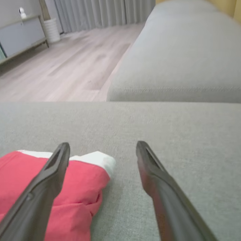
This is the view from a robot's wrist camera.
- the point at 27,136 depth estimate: 32 centimetres
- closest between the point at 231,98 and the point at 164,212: The point at 164,212
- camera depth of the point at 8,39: 202 centimetres
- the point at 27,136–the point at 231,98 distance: 52 centimetres
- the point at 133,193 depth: 20 centimetres
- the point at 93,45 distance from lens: 242 centimetres
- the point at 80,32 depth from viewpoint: 346 centimetres
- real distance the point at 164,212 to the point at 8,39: 268 centimetres
